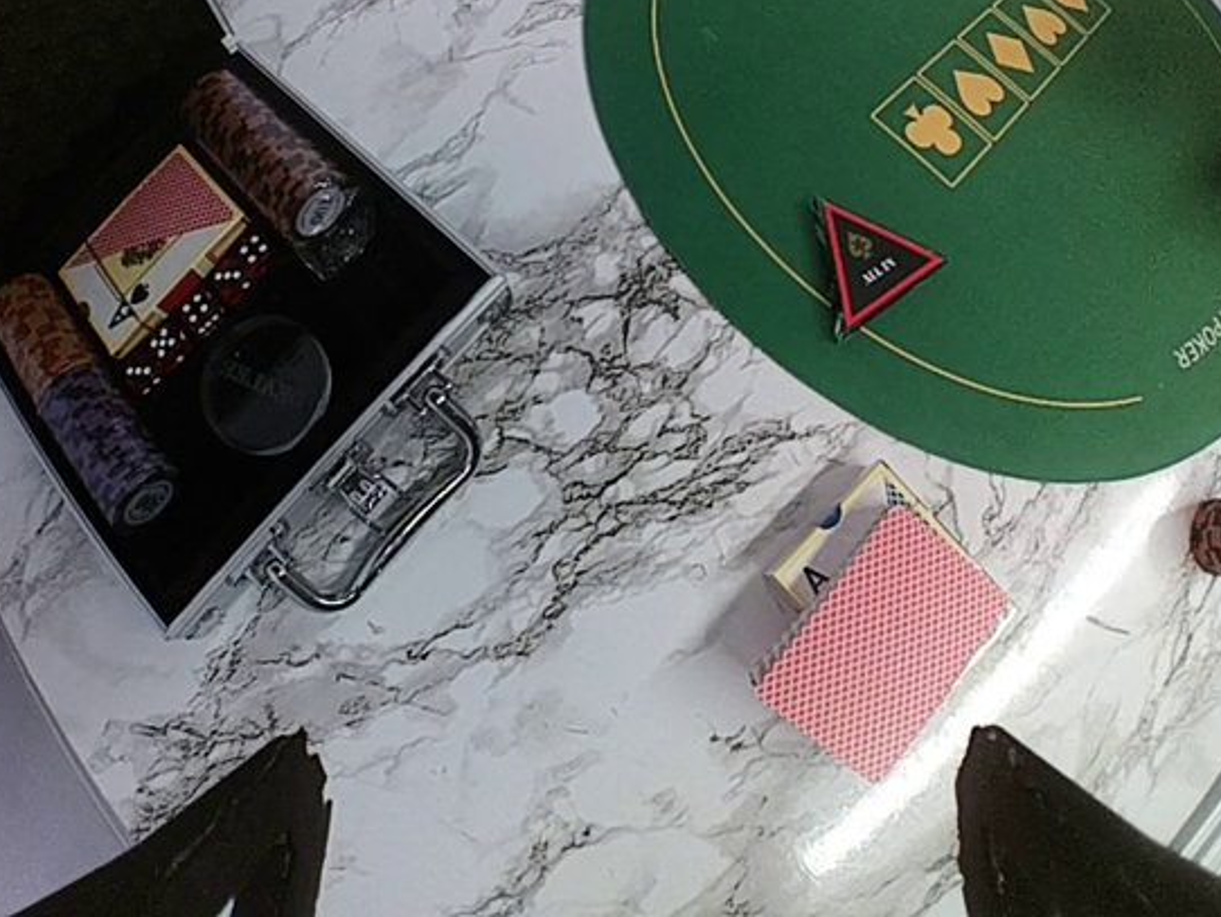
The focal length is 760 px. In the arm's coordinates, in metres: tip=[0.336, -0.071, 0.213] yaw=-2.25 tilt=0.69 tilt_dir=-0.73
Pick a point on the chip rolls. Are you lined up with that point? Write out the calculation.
Chip rolls: pixel (269, 152)
Going straight down, the gripper lands at: (618, 656)
Error right in the picture ≈ -0.154 m
Error up in the picture ≈ 0.208 m
Picture right, in the arm's axes = (cos(yaw), sin(yaw)) = (cos(-2.25), sin(-2.25)) = (-0.628, -0.778)
Picture up, in the arm's axes = (-sin(yaw), cos(yaw)) = (0.778, -0.628)
Move = error right · picture right + error up · picture up = -0.154 · (-0.628, -0.778) + 0.208 · (0.778, -0.628) = (0.259, -0.011) m
Goal = tip + move = (0.336, -0.071) + (0.259, -0.011) = (0.595, -0.082) m
Length of the move = √(0.259² + (-0.011)²) = 0.259 m
Lined up (within 0.02 m)? 0.259 ≥ 0.02, so no
